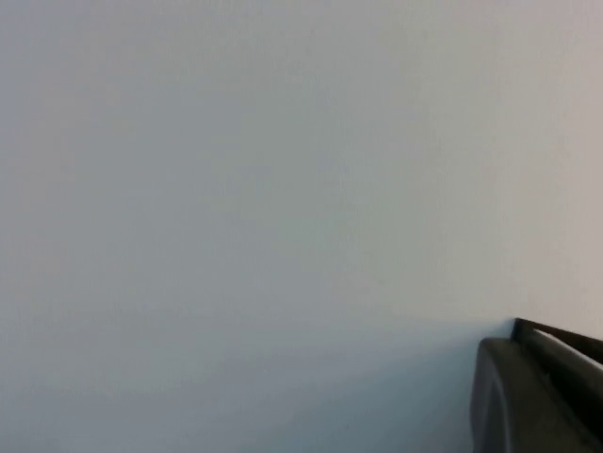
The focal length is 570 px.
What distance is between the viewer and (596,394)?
0.087m

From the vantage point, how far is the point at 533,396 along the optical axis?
8.6 centimetres

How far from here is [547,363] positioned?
97 mm

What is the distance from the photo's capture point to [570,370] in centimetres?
9.5

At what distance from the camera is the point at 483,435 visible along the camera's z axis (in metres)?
0.105

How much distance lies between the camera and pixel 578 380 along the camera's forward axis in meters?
0.092

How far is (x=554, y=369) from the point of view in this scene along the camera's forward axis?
96 mm

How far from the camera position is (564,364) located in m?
0.096
